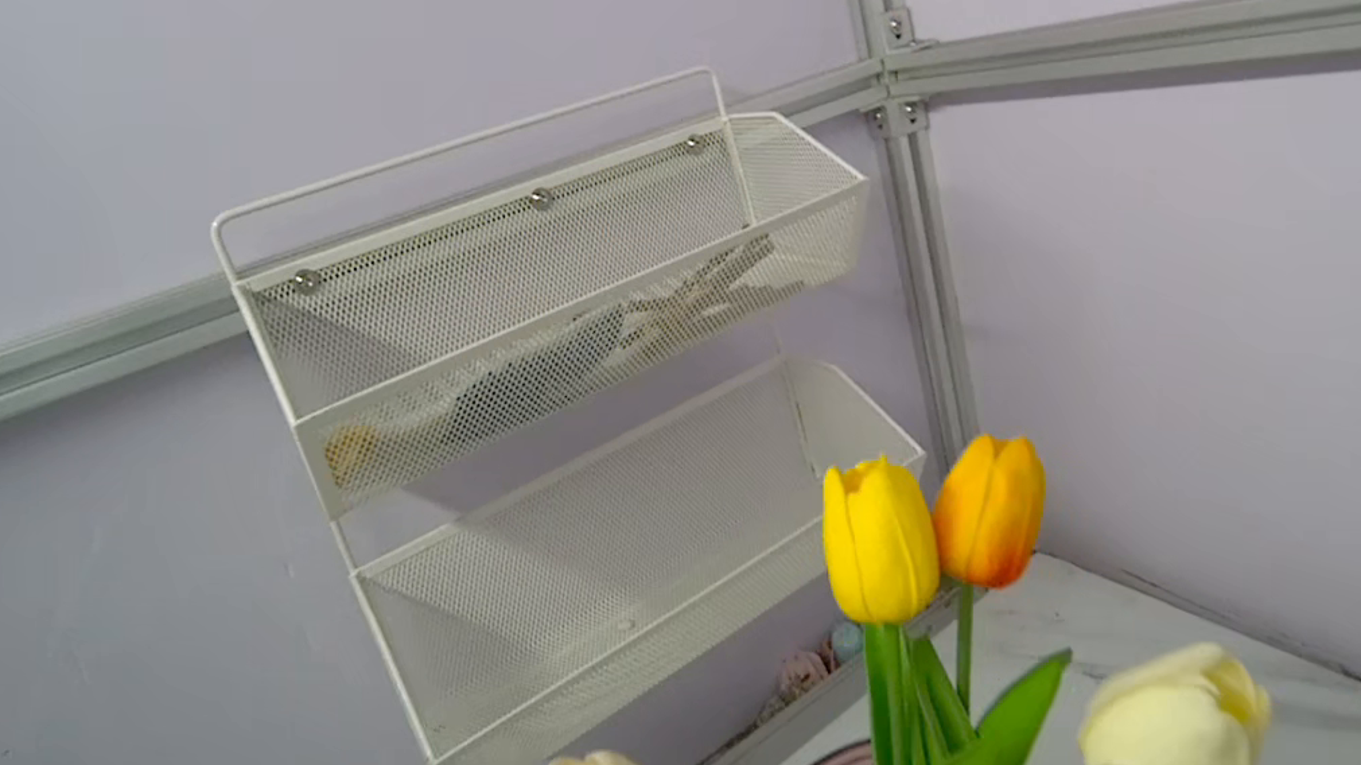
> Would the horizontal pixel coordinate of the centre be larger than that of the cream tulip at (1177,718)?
no
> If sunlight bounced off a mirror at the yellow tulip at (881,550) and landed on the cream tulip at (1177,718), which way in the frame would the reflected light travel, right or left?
right
